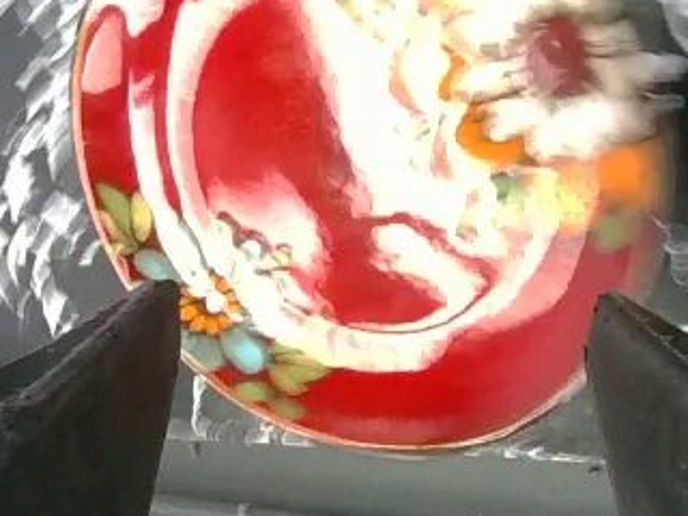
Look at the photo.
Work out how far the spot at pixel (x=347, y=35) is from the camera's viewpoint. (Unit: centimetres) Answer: The spot at pixel (x=347, y=35) sits about 20.2 cm away.
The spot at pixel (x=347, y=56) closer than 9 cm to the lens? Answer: no
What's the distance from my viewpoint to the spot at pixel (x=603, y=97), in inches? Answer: The camera is 7.0 in from the spot at pixel (x=603, y=97).
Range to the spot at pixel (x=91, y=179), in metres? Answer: 0.247 m.
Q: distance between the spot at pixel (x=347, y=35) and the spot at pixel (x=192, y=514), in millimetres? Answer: Around 187 mm.
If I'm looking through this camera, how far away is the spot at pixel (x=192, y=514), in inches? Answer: Close to 12.1 in.
